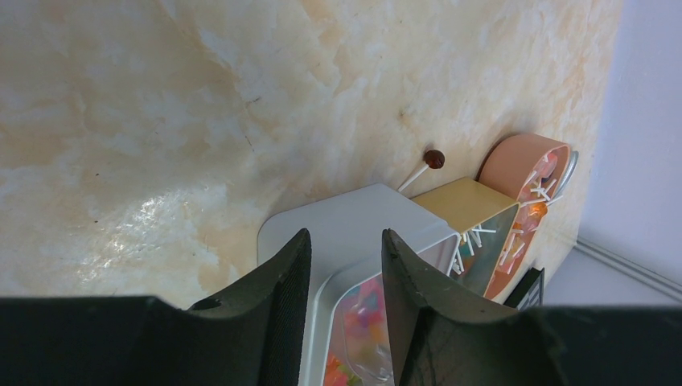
1. Please find the distance between the brown lollipop at x=434, y=157 and the gripper's fingertips. Report lengths in millimetres. A rough figure will do.
128 millimetres.
